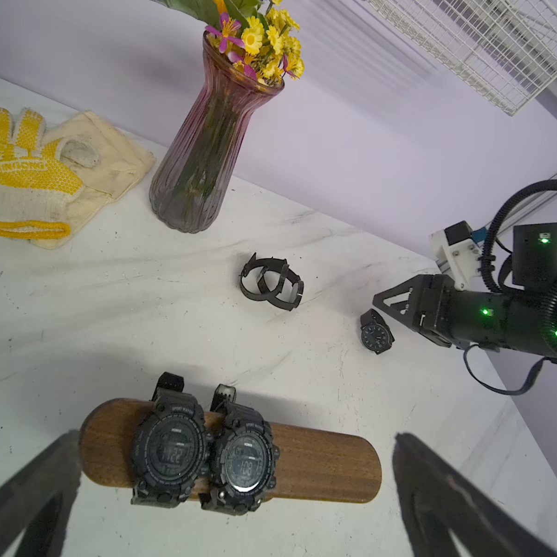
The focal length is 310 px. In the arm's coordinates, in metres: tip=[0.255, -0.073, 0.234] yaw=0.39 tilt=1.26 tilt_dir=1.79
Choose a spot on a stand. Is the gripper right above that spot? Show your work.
Stand: pixel (328, 462)
Spot straight below the gripper: (104, 531)
Error right in the picture ≈ 0.155 m
Error up in the picture ≈ 0.042 m
Picture right, in the arm's axes = (cos(yaw), sin(yaw)) = (cos(0.39), sin(0.39)) = (0.925, 0.380)
Picture up, in the arm's axes = (-sin(yaw), cos(yaw)) = (-0.380, 0.925)
Move = error right × picture right + error up × picture up = 0.155 × (0.925, 0.380) + 0.042 × (-0.380, 0.925) = (0.127, 0.098) m
New position = tip + move = (0.255, -0.073) + (0.127, 0.098) = (0.382, 0.025) m
Distance to move = √(0.127² + 0.098²) = 0.160 m
Lined up (within 0.02 m)? 0.160 ≥ 0.02, so no
